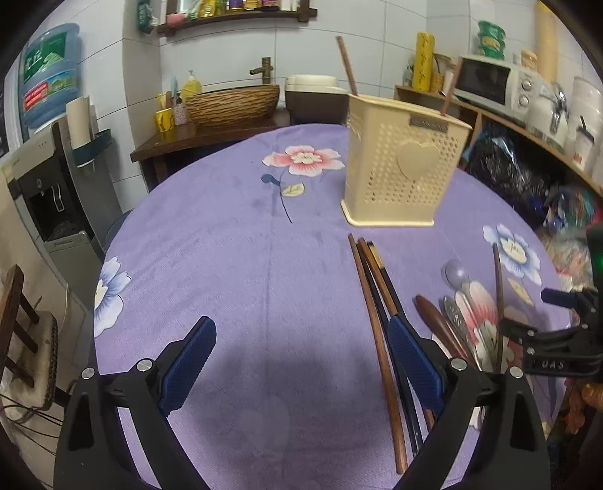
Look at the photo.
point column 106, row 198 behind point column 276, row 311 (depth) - 478mm.
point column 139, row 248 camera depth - 244mm.
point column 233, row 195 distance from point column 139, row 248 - 159mm.
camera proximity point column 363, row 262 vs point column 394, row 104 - Point column 394, row 104.
